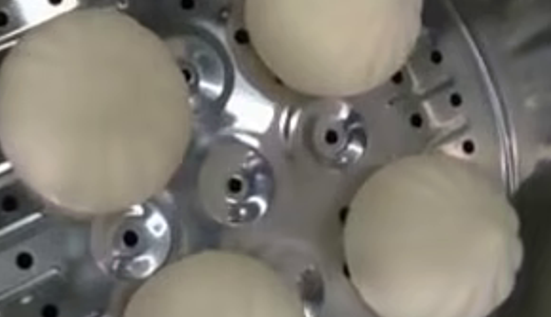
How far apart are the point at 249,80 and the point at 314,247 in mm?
81

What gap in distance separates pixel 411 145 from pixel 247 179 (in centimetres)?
8.4

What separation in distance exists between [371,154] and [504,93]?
0.073 meters

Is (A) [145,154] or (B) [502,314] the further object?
(B) [502,314]

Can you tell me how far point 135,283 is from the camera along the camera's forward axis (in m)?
0.247

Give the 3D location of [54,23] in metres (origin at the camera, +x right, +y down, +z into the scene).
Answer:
(-0.082, -0.050, 0.225)

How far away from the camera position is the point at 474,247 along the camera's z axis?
0.848ft

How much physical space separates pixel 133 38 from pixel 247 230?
0.097 m

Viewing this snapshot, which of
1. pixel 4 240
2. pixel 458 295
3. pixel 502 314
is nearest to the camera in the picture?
pixel 4 240

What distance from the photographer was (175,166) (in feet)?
0.778

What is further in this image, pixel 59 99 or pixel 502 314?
pixel 502 314

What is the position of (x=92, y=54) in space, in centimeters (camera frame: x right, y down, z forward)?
(-6.6, -3.7, 21.9)

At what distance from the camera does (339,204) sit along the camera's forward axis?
292 millimetres

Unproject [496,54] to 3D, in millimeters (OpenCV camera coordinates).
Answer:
(103, -49, 317)

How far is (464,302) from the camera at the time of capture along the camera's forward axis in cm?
26.1

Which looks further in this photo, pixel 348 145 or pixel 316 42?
pixel 348 145

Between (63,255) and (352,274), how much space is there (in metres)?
0.128

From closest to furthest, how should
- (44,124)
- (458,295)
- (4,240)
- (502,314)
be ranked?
(44,124), (4,240), (458,295), (502,314)

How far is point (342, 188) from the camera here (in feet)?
0.965

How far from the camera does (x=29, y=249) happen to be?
0.235 meters

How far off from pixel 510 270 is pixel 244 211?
0.112 m

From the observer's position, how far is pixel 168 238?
0.255 meters

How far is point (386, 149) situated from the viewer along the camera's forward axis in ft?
0.999
